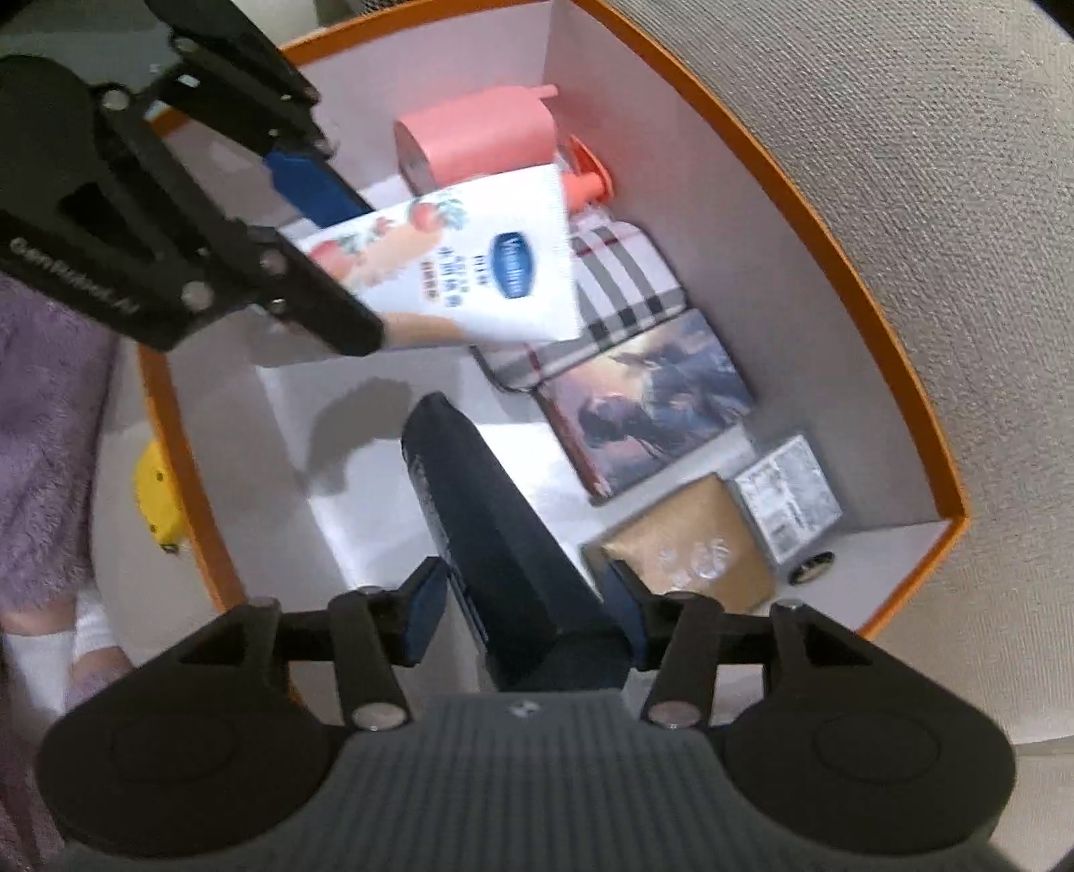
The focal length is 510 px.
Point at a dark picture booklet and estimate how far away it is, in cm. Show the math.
Pixel: (665, 392)
Edges: (616, 347), (677, 457)
Size in the image = sqrt((677 - 616)^2 + (457 - 347)^2) = 126 px
Actual size ≈ 5.9 cm
Depth = focal length * actual size / size in the image = 510 * 5.9 / 126 = 23.9 cm
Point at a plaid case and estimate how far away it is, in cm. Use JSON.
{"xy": [628, 289], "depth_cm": 24.2}
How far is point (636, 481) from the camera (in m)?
0.229
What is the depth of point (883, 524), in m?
0.179
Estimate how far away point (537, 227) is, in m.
0.159
